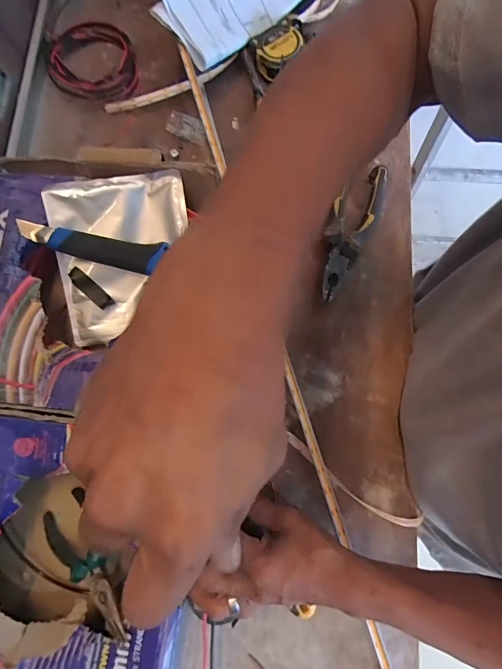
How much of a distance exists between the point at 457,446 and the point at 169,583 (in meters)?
0.266

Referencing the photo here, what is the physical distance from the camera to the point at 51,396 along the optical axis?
0.367m

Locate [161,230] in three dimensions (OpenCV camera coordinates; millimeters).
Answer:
(-107, -124, 431)

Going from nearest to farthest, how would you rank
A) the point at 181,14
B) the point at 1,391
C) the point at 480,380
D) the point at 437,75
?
the point at 437,75 → the point at 480,380 → the point at 1,391 → the point at 181,14

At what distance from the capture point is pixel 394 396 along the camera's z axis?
435 mm

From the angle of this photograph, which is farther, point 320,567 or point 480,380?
point 320,567

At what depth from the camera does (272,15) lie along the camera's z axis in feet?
1.706

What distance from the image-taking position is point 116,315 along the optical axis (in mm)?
431

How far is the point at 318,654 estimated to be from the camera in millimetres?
386

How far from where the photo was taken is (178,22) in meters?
0.449

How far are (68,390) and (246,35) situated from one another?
0.516 meters

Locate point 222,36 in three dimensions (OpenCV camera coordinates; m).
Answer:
(-0.037, -0.394, 0.478)

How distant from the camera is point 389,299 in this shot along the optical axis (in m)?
0.458

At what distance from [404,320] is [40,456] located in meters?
0.435

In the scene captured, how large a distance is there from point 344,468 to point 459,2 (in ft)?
1.306

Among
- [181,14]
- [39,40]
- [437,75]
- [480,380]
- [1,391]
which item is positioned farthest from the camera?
[39,40]

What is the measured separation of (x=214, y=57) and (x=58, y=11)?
0.261m

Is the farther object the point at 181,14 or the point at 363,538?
the point at 181,14

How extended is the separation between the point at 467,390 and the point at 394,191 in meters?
0.307

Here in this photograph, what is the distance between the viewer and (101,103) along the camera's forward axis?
0.513 meters

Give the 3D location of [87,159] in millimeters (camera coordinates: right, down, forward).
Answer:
(-189, -202, 417)

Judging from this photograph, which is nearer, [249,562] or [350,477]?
[249,562]

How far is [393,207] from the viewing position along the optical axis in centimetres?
47.5
